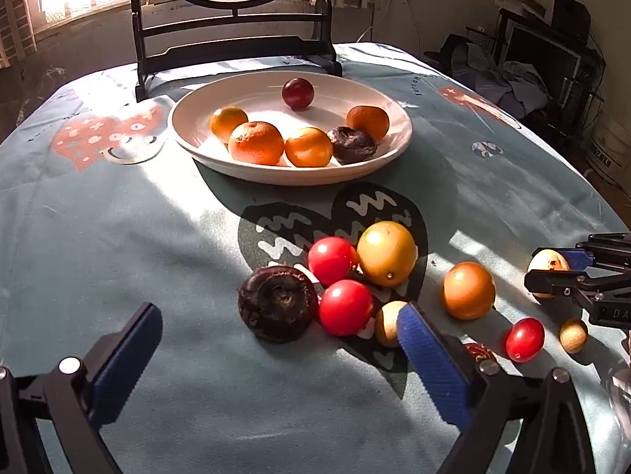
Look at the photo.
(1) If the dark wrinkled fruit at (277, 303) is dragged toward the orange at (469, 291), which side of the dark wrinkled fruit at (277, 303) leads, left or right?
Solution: right
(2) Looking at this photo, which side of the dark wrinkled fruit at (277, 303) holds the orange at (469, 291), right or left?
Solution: right
